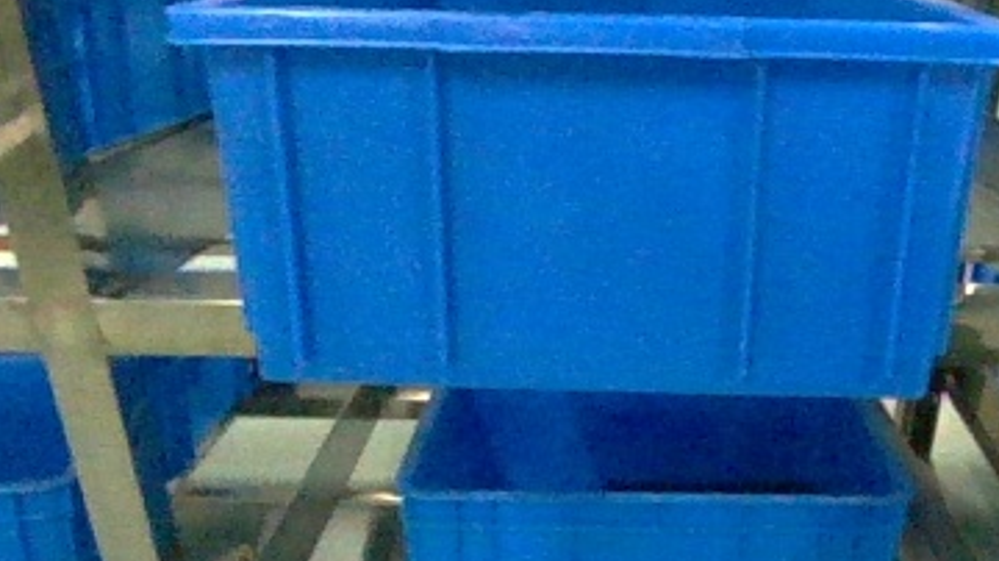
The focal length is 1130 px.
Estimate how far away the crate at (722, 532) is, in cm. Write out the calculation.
Real size ~ 40.2 cm
Edges: (405, 525), (896, 537)
Size in the image = sqrt((896 - 405)**2 + (537 - 525)**2) = 491 px
Depth = focal length * real size / size in the image = 1130 * 40.2 / 491 = 92.5 cm
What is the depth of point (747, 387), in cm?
51.9
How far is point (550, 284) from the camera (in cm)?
49.9
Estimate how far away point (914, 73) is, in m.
0.459
